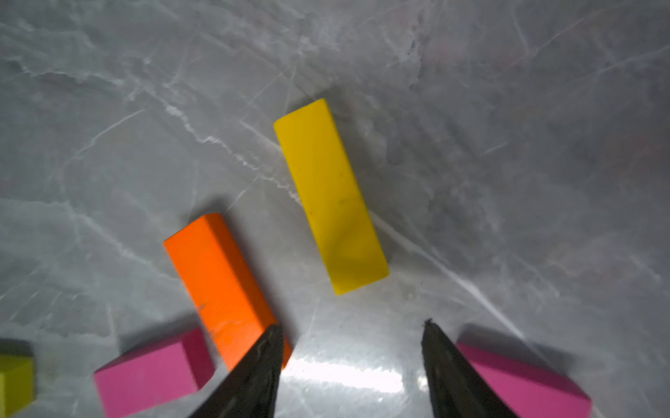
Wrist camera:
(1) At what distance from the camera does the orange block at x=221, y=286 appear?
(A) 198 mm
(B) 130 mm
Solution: B
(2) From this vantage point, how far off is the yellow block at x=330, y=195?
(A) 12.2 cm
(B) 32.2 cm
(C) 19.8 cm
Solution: A
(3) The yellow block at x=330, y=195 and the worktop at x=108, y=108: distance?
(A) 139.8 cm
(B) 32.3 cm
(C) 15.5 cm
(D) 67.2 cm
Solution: C
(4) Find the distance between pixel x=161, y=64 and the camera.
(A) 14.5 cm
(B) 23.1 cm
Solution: A
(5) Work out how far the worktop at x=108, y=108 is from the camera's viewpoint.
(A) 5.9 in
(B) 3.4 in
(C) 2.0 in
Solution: A
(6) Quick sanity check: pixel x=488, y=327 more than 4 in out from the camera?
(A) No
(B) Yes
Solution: B
